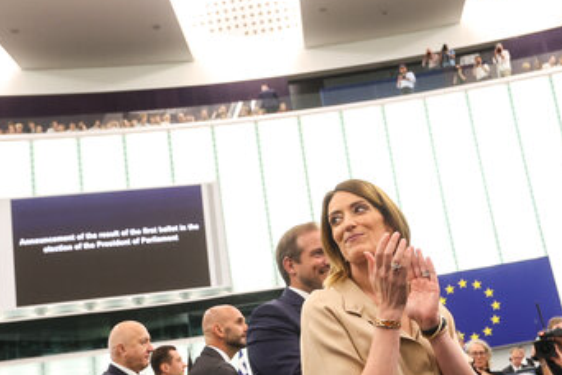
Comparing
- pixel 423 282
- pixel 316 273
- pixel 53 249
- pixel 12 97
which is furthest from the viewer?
pixel 12 97

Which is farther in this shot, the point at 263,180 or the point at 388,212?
the point at 263,180

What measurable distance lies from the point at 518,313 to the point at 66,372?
24.9 feet

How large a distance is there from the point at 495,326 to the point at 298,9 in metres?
6.99

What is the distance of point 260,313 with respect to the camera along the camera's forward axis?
97.6 inches

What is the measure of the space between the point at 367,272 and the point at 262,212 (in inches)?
498

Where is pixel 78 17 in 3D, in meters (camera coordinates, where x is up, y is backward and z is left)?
(3.00, -13.85, 3.57)

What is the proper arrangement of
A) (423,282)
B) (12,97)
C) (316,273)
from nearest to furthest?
(423,282)
(316,273)
(12,97)

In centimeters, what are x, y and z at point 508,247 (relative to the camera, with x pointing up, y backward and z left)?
(-108, -1412, -411)

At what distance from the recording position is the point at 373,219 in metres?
1.97

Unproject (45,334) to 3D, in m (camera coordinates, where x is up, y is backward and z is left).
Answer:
(-2.46, -13.29, 3.94)

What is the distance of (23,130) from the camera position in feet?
47.7

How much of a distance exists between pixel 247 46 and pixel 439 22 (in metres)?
3.97

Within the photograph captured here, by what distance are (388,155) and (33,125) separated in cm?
662

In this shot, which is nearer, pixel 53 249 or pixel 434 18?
pixel 53 249

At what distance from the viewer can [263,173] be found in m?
14.7

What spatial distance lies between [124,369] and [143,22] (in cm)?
1116

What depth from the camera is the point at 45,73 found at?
1584 cm

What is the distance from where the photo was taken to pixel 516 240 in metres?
14.1

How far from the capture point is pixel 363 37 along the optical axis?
16129mm

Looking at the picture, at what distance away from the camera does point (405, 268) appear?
1.63 metres

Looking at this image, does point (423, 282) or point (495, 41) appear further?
point (495, 41)

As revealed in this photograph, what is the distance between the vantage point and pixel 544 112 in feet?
47.8
